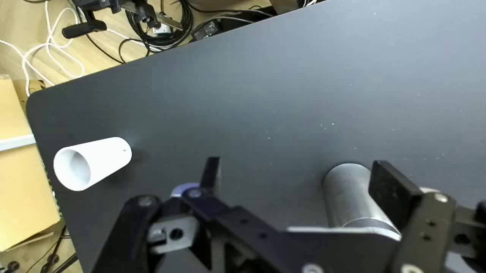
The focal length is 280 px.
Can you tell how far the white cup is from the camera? 517 millimeters
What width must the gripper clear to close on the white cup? 81 millimeters
